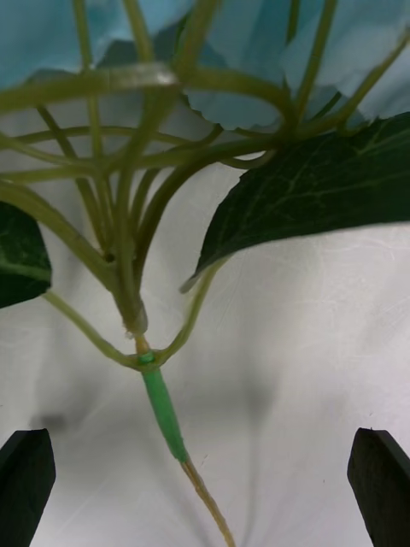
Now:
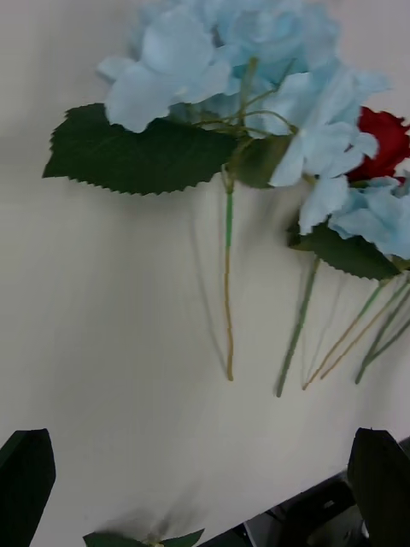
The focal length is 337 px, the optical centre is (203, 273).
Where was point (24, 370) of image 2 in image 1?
[83, 398]
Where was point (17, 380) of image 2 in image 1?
[65, 415]
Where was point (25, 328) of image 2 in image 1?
[104, 309]
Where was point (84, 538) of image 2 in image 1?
out of view
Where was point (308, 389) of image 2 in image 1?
out of view
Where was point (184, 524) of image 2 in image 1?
out of view
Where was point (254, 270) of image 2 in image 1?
out of view
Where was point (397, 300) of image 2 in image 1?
out of view
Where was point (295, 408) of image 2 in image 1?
out of view
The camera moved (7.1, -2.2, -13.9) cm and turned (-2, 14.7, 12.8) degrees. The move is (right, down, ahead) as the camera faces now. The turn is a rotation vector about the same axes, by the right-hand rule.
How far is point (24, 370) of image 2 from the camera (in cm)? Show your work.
In image 1: (83, 398)
Lens distortion: small
With the camera's turn undone = (83, 398) rotated by (2, -14.7, -12.8) degrees = (12, 436)
Shift in y = 436 - 370 = 66 px
Pixels from centre = 436 - 273 = 163 px
Depth = (focal length × move down - pixels from centre × move ahead) / shift = (337 × (-2.2) - 163 × (-13.9)) / 66 = (-741.4 - (-2265.7)) / 66 = 1524.3 / 66 = 23.1 cm
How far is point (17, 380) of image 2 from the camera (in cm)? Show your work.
In image 1: (65, 415)
Lens distortion: small
With the camera's turn undone = (65, 415) rotated by (2, -14.7, -12.8) degrees = (-5, 461)
Shift in y = 461 - 380 = 81 px
Pixels from centre = 461 - 273 = 188 px
Depth = (focal length × move down - pixels from centre × move ahead) / shift = (337 × (-2.2) - 188 × (-13.9)) / 81 = (-741.4 - (-2613.2)) / 81 = 1871.8 / 81 = 23.1 cm
